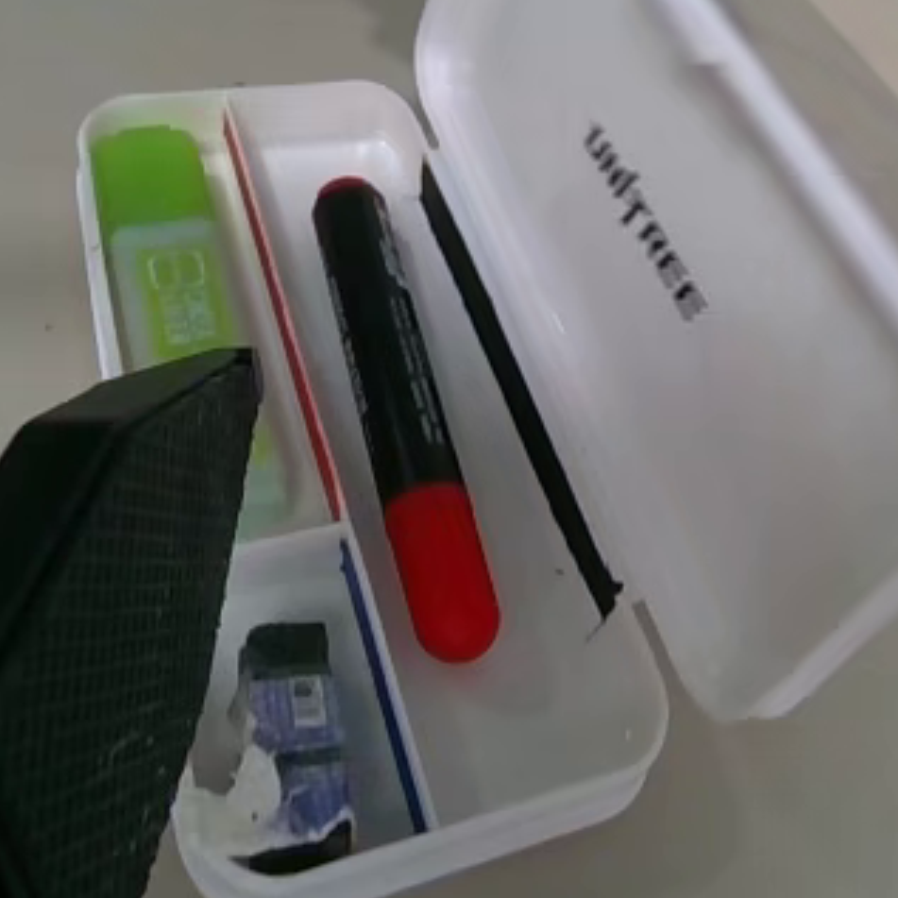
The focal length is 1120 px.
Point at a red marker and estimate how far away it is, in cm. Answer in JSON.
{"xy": [432, 525], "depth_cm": 22.3}
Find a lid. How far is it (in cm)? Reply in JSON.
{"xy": [783, 304], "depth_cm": 19.3}
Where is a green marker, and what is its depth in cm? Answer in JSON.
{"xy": [160, 233], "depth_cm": 25.6}
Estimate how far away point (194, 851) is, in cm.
17.4
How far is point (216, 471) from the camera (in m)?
0.092
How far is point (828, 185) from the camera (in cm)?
18.2
